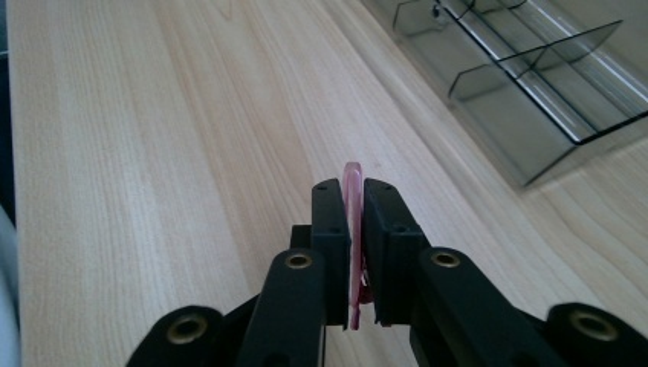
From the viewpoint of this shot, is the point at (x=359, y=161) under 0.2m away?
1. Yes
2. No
1
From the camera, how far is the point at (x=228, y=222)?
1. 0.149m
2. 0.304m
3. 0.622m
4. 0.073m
1
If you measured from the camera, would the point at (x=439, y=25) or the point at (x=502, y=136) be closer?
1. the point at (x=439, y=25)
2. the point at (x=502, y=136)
2
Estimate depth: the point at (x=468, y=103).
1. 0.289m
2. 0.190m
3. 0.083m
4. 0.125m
2
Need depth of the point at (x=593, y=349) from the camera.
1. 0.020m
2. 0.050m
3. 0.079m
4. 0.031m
2
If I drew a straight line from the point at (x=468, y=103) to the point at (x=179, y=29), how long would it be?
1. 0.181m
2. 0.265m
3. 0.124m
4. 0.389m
1
